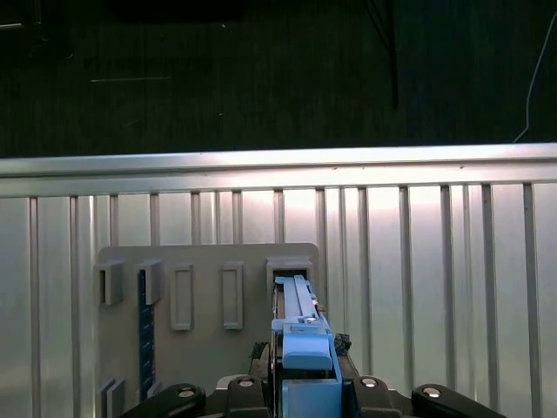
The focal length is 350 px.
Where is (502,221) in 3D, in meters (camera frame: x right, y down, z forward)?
(0.215, 0.007, 0.326)

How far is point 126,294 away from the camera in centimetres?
31.8

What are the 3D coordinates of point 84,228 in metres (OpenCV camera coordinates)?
(-0.184, 0.014, 0.327)

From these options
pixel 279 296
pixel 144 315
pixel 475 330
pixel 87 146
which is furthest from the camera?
pixel 87 146

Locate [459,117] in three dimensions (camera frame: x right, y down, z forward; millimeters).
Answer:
(614, -325, 1150)

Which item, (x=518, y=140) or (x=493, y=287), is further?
(x=518, y=140)

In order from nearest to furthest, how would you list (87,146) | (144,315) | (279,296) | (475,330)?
(279,296), (144,315), (475,330), (87,146)

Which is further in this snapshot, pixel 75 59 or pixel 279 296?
pixel 75 59

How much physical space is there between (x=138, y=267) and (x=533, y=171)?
376mm

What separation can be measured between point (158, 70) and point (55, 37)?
370mm

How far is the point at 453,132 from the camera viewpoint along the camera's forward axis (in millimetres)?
1149

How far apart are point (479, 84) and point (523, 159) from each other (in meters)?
1.018

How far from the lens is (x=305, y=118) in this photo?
1.144 meters

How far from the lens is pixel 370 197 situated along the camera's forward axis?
1.077 ft

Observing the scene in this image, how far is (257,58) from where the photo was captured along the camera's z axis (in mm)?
1148

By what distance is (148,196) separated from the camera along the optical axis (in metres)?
0.328

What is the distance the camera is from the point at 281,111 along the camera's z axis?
1.145 meters

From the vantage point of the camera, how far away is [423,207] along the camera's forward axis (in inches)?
12.90

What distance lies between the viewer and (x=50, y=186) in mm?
329

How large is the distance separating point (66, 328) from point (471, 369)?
1.271ft

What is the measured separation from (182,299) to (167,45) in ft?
3.581

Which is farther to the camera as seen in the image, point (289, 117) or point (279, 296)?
point (289, 117)

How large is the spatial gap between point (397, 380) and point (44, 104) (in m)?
1.326
